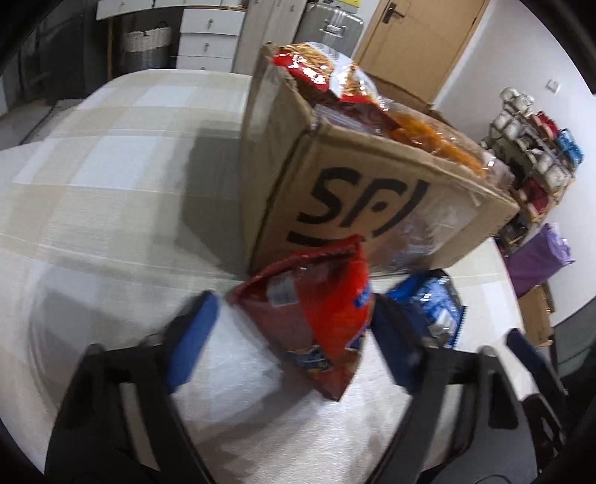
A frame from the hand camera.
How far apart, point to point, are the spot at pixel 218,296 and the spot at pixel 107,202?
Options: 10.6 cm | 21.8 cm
10.6 cm
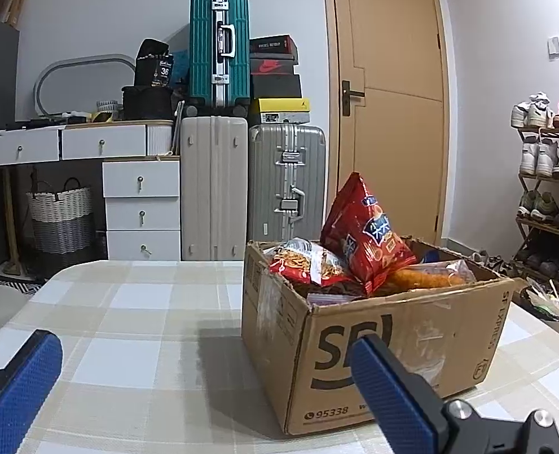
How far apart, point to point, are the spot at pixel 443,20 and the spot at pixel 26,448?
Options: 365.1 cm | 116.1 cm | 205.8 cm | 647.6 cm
365.1 cm
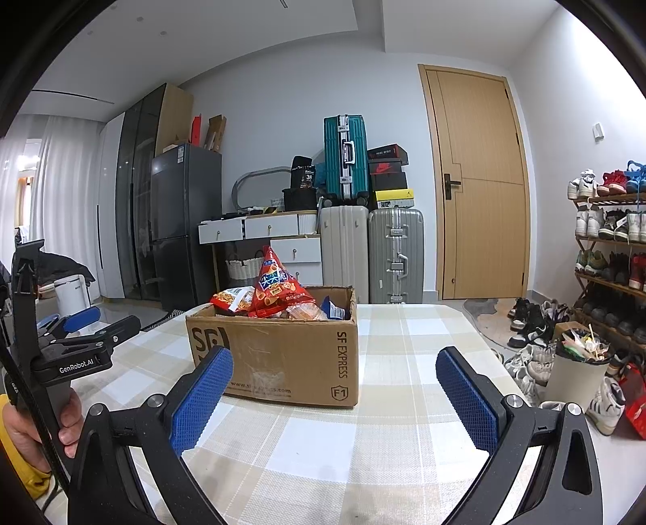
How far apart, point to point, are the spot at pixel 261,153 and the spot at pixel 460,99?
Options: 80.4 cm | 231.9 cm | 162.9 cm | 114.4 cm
231.9 cm
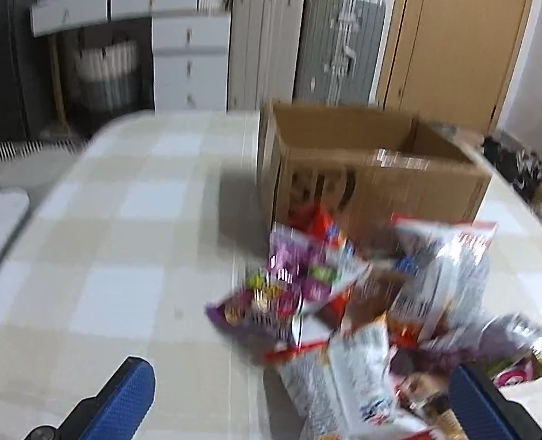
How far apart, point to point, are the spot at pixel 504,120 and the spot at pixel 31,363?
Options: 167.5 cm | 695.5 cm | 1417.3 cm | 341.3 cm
341.3 cm
